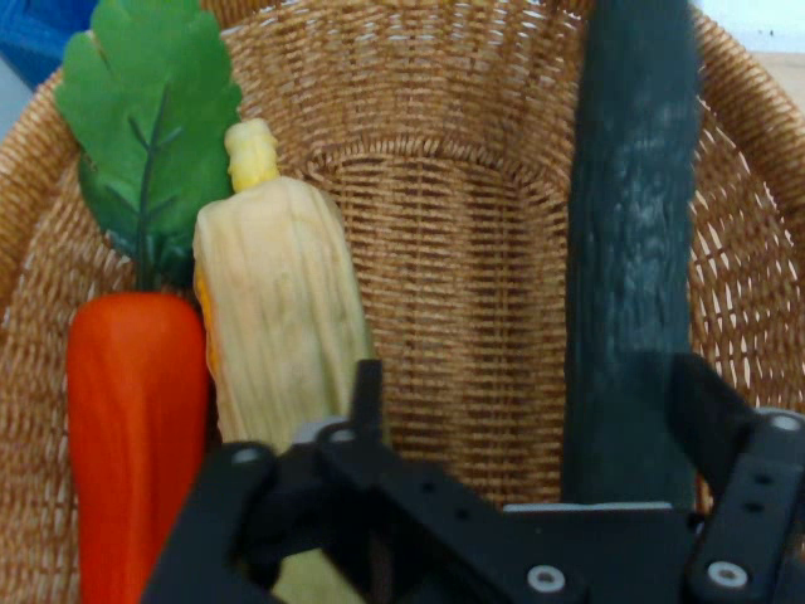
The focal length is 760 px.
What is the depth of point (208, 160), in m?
0.257
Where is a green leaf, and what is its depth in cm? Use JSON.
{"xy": [144, 125], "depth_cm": 24.2}
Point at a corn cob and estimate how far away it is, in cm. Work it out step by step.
Pixel: (276, 327)
Endpoints: (199, 297), (353, 271)
Size in the image = √((353 − 199)² + (297 − 271)²) = 156 px
Real size ≈ 5.0 cm
Depth = focal length × real size / size in the image = 760 × 5.0 / 156 = 24.4 cm
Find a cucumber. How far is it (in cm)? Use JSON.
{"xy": [628, 252], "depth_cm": 17.8}
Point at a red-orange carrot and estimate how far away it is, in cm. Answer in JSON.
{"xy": [133, 428], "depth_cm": 23.4}
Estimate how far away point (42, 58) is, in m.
0.465
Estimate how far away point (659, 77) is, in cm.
18.5
